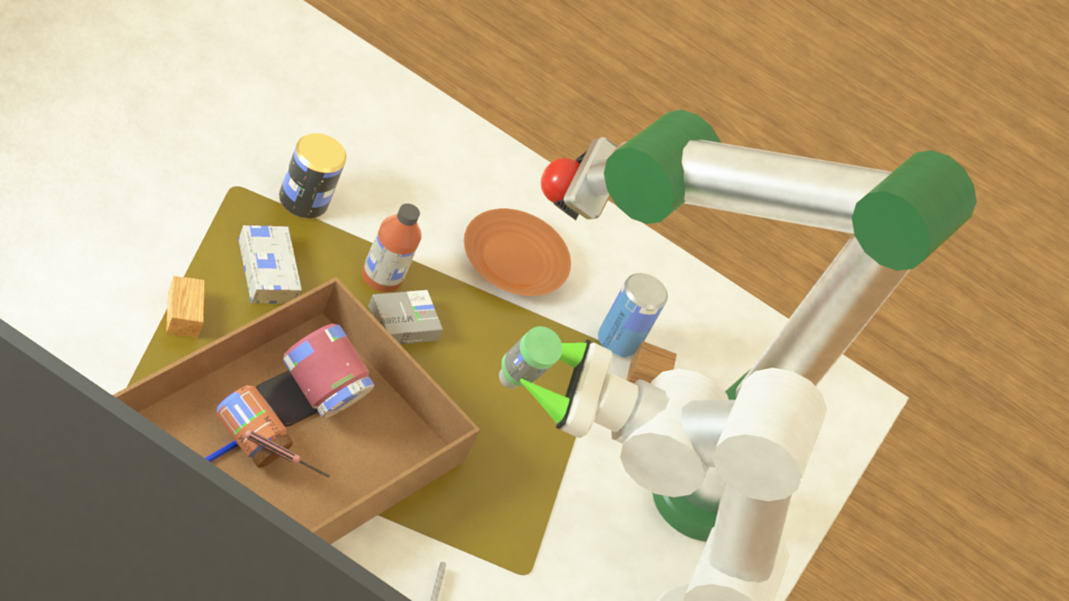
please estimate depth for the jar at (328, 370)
10.4 feet
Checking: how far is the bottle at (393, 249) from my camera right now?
11.0 feet
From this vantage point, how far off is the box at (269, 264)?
11.0 feet
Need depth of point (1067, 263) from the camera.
16.7 feet
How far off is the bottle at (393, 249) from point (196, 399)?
1.2 feet
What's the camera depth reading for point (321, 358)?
10.4 feet
